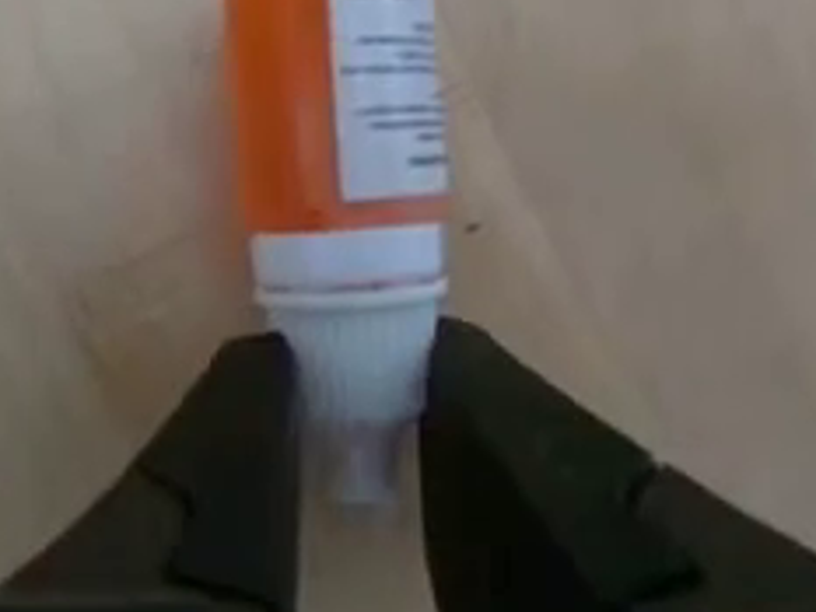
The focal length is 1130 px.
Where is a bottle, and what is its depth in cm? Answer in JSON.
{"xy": [327, 12], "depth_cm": 8.9}
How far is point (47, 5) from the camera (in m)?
0.11
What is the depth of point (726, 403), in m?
0.11
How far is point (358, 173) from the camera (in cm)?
8.9
